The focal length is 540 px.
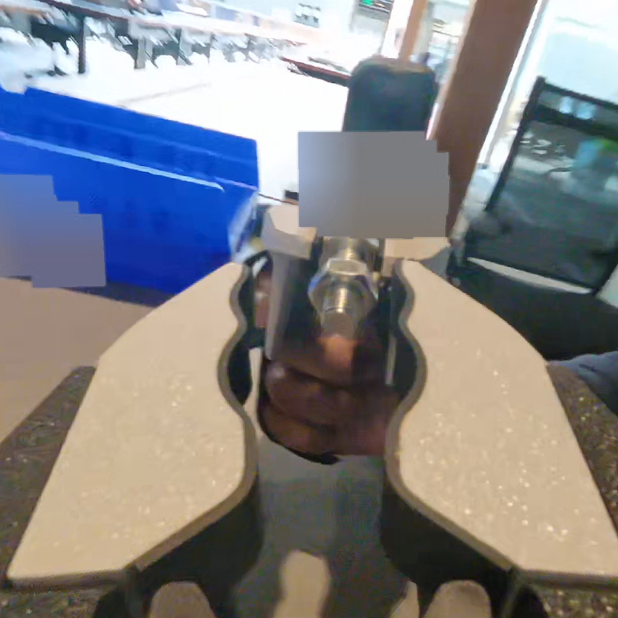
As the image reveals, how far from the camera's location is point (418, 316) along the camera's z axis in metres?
0.105

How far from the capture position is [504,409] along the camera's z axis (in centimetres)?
8.3

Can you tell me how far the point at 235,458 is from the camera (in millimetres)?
76

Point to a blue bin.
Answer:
(45, 161)

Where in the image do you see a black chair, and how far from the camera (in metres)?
[579,189], 1.609 metres

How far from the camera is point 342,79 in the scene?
3.930 metres

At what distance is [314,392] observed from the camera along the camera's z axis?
23.8 centimetres

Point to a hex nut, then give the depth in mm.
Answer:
[344, 275], 140 mm

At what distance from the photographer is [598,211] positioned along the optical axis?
1.611m

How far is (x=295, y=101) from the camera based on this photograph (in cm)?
180.2

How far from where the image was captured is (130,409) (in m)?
0.084
